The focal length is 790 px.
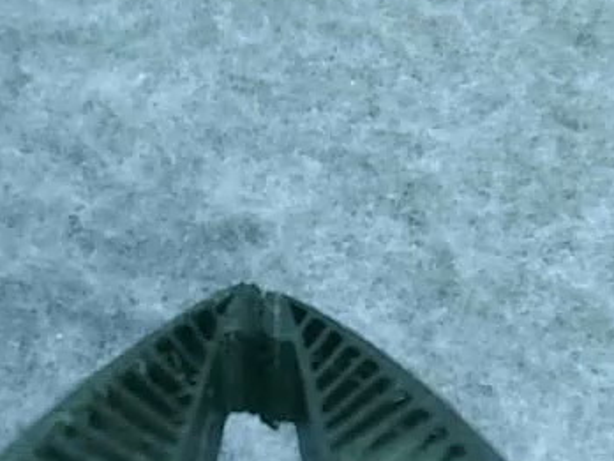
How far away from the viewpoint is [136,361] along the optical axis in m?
0.104

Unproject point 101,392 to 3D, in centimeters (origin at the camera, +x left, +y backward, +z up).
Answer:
(2.5, -9.8, -1.9)

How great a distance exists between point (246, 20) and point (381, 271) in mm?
53

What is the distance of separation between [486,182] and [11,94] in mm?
88

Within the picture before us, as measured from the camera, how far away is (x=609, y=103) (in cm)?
14.8

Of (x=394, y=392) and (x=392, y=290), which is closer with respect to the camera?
(x=394, y=392)

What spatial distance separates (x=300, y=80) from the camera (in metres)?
0.147

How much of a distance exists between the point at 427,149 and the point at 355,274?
0.027 m

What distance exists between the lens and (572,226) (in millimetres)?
145

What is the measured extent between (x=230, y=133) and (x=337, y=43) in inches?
1.06

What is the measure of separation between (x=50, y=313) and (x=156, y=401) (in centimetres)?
4.6

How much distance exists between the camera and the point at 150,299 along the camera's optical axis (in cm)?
14.0

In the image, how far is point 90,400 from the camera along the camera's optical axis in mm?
97

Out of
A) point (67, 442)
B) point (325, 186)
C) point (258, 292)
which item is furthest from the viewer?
point (325, 186)

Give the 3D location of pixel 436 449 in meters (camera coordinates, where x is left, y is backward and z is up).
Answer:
(-0.015, -0.092, -0.024)

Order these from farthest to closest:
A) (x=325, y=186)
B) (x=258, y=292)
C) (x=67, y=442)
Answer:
1. (x=325, y=186)
2. (x=258, y=292)
3. (x=67, y=442)

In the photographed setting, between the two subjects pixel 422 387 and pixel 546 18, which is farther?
pixel 546 18

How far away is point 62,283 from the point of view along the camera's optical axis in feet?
0.456

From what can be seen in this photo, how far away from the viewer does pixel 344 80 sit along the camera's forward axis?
14.7 centimetres

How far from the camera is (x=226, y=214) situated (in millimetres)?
143

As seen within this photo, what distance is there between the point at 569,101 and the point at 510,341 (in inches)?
1.82

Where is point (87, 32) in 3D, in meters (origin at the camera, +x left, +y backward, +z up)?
(0.041, -0.146, 0.037)

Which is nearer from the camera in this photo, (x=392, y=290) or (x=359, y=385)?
(x=359, y=385)
